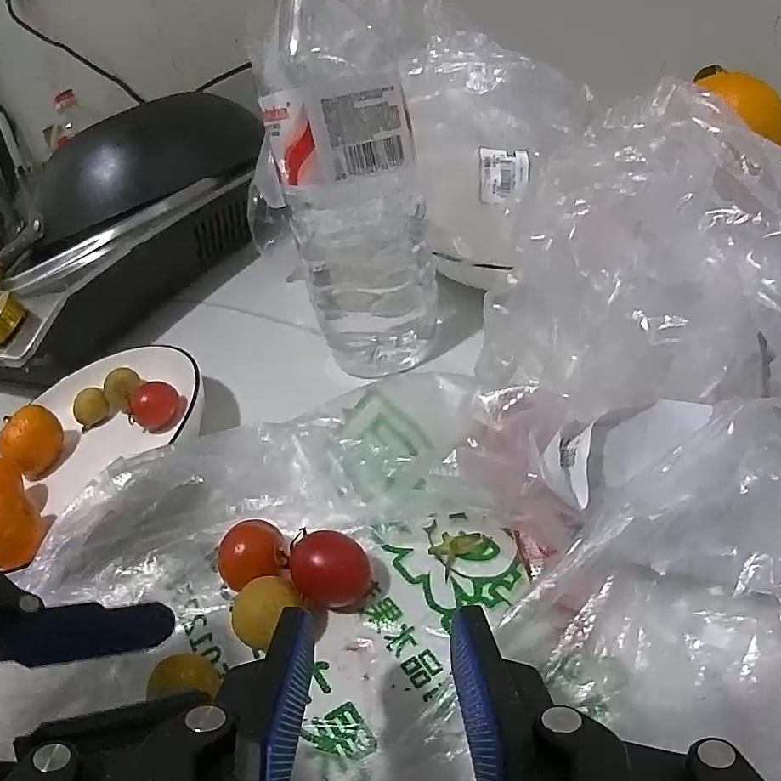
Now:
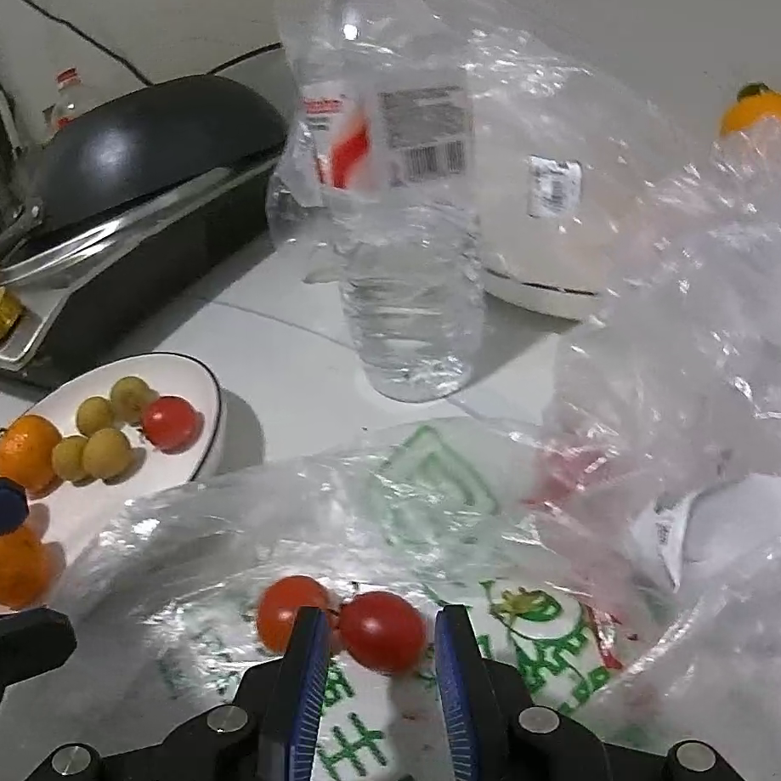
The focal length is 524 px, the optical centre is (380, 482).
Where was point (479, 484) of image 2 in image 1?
[419, 436]
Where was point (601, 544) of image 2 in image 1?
[520, 477]
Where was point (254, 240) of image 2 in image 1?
[242, 247]
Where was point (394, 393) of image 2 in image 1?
[360, 371]
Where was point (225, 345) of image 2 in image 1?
[211, 340]
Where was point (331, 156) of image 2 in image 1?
[285, 158]
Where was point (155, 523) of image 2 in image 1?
[130, 475]
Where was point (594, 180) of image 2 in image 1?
[540, 166]
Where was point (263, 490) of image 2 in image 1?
[229, 452]
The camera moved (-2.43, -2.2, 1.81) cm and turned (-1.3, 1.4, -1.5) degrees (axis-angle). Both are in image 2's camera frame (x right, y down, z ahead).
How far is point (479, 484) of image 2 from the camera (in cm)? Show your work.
Match in image 1: (419, 436)
Lens distortion: small
With the camera's turn undone = (419, 436) rotated by (1.3, -1.4, 1.5) degrees = (408, 425)
Disparity in x = 408 - 479 = -71 px
Pixels from centre = 408 - 380 = 28 px
Depth = (focal length * move right - pixels from centre * move ahead) / disparity = (524 * (-2.43) - 28 * 1.81) / (-71) = (-1273.32 - 50.68) / (-71) = -1324 / (-71) = 18.6 cm
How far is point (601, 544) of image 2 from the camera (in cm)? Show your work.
Match in image 1: (520, 477)
Lens distortion: too large to triangulate
Depth by eye: about 13.0 cm
